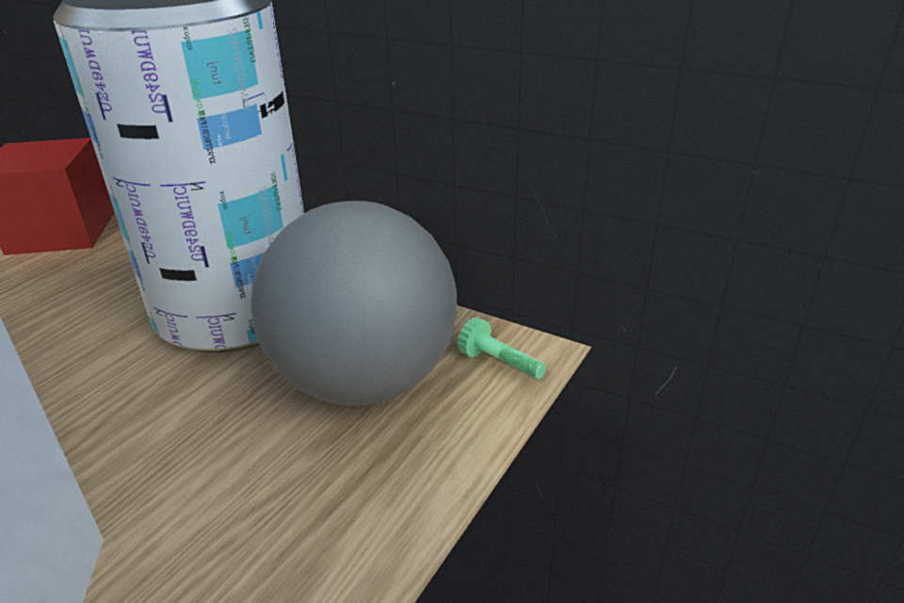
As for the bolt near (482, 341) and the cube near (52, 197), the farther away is the cube.
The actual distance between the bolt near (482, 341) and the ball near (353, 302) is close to 68 mm.
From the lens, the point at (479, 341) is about 249 mm away.
